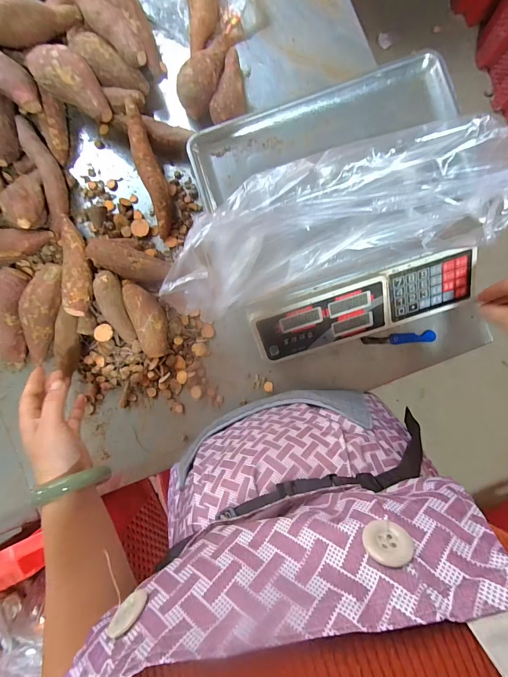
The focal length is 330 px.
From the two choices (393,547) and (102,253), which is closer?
(393,547)

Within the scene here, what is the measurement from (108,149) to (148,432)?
0.48 metres

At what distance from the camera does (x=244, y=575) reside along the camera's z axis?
0.18 meters

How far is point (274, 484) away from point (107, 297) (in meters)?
0.36

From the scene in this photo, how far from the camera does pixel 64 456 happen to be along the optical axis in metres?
0.34

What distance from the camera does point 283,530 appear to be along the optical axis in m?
0.19

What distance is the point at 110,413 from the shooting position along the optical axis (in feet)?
1.77

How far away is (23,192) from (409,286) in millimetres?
578

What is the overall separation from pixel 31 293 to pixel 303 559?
0.52 m

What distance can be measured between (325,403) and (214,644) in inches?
11.12

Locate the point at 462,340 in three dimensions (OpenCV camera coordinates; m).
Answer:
(0.326, 0.002, 0.509)

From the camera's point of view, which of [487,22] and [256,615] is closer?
[256,615]

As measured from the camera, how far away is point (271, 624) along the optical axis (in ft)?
0.49

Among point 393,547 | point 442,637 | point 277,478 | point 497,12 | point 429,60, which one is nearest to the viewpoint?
point 442,637

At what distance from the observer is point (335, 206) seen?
0.35 m

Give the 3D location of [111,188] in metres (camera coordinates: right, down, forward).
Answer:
(-0.238, -0.250, 0.541)

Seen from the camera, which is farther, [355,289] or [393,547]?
[355,289]

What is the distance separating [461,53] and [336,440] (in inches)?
74.32

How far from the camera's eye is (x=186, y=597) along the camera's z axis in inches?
6.82

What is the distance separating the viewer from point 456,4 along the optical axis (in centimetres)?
130.7

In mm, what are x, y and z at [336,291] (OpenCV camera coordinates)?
(111, -63, 438)

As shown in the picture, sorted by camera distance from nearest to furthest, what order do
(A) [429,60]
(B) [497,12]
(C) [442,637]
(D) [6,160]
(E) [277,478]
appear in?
(C) [442,637], (E) [277,478], (A) [429,60], (D) [6,160], (B) [497,12]

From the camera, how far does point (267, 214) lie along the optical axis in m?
0.36
